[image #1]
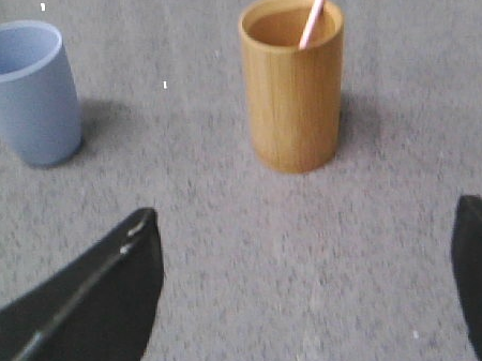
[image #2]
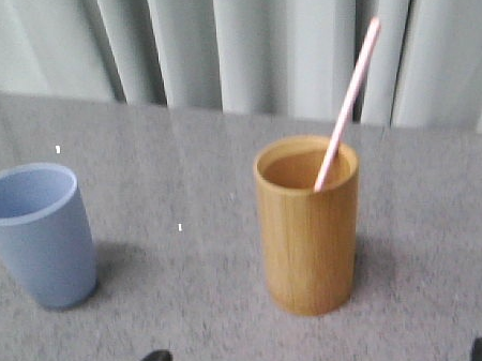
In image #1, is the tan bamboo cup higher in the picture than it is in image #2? yes
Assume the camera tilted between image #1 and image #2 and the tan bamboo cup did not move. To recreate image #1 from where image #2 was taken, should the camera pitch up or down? down
